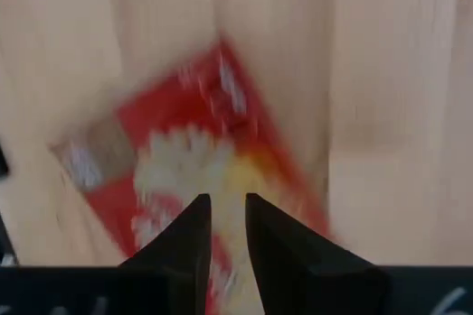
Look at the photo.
- left or right to line up w/ the popcorn bag at (185,143)?
- left
- Give the along-axis distance from the fingertip plane to the popcorn bag at (185,143). I need it in centimetres.
- 4.1 cm
- For the popcorn bag at (185,143), give the up-or-down offset from the gripper's boresight in the wrist image. I need it in centimetres.
- 1.1 cm up
